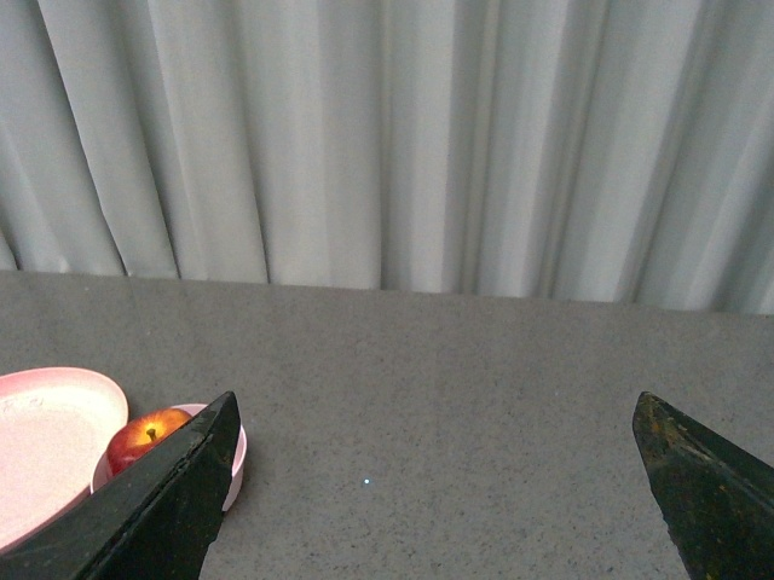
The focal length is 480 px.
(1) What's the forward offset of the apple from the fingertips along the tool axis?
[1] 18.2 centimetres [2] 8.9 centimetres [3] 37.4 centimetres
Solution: 1
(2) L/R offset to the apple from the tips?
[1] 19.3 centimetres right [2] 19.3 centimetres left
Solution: 2
